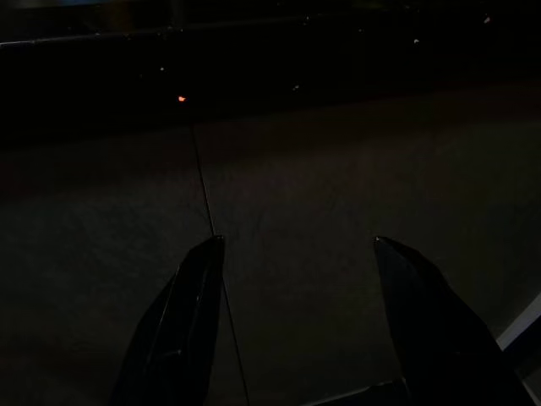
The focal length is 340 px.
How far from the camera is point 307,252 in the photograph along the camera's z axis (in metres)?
0.383

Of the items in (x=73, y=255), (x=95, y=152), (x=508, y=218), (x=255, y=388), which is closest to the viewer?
(x=95, y=152)

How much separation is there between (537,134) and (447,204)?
109 mm

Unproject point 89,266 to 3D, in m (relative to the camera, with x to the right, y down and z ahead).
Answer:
(-0.174, 0.067, 0.321)

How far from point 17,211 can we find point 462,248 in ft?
1.632

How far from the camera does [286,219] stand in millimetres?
341

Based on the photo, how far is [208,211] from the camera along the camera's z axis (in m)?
0.310

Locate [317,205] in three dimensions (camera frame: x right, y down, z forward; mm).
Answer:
(46, 9, 338)

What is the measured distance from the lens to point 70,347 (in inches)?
15.87

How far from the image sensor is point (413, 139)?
309 mm

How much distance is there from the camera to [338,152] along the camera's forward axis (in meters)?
0.301

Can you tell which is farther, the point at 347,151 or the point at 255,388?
the point at 255,388

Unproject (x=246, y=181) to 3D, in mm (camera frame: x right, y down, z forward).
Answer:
(-22, -13, 298)

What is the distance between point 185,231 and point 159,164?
80mm

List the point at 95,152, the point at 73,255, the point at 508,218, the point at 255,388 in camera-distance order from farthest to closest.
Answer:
1. the point at 255,388
2. the point at 508,218
3. the point at 73,255
4. the point at 95,152

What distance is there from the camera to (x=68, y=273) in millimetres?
321

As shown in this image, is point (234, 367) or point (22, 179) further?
point (234, 367)

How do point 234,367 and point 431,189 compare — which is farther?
point 234,367

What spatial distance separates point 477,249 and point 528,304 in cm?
28.9

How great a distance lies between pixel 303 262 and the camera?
0.393m

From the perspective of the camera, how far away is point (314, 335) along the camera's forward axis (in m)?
0.516

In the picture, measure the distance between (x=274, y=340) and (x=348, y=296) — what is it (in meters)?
0.130

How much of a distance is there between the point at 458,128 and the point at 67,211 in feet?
1.152
